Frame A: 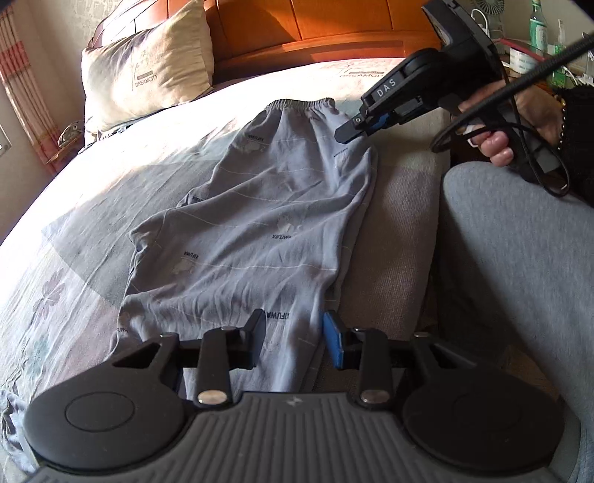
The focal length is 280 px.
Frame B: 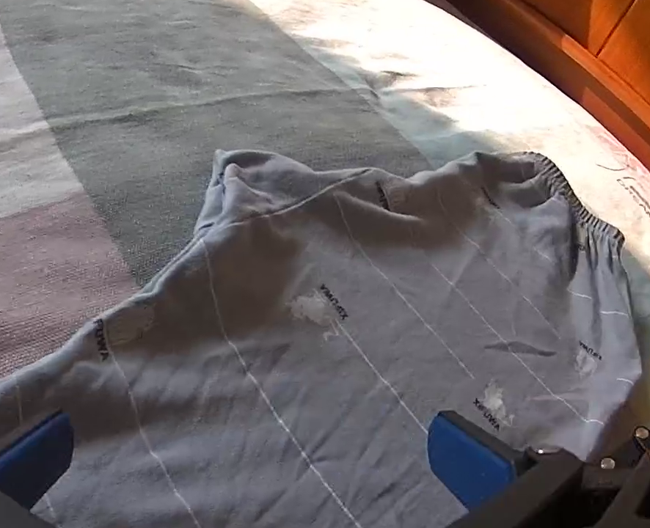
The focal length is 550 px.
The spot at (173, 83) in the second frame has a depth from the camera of 33 cm.
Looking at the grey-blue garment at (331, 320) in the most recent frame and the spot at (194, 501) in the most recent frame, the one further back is the grey-blue garment at (331, 320) in the most recent frame.
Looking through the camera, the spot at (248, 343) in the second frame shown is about 21 cm away.
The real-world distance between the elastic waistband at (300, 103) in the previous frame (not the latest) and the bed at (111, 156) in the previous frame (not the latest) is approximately 62 cm.
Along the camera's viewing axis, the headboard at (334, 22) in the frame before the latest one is 53 cm out.
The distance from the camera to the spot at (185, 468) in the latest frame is 17 cm.
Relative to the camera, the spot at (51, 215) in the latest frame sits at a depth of 22 cm.
